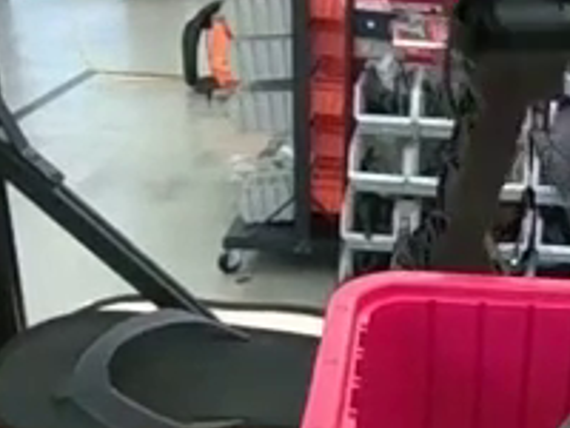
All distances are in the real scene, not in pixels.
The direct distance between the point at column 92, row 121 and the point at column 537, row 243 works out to 7.8 ft.
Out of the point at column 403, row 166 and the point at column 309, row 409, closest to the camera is the point at column 309, row 409.
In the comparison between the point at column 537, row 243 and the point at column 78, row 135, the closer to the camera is the point at column 537, row 243.
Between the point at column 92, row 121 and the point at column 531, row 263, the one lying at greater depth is the point at column 92, row 121.
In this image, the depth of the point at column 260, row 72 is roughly 9.1 ft.
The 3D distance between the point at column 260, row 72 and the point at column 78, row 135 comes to 4.7 ft.
